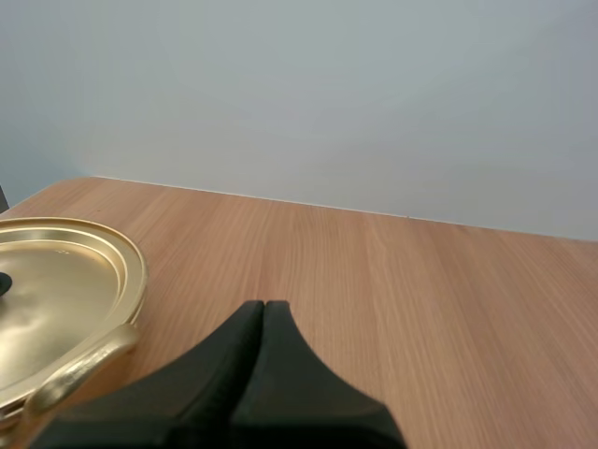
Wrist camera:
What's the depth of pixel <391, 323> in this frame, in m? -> Looks like 0.323 meters.
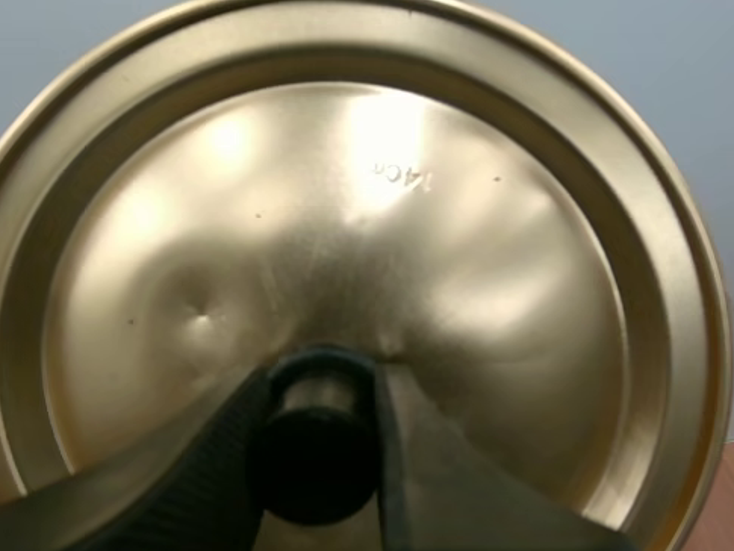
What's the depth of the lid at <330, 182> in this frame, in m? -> Looks like 0.144 meters.
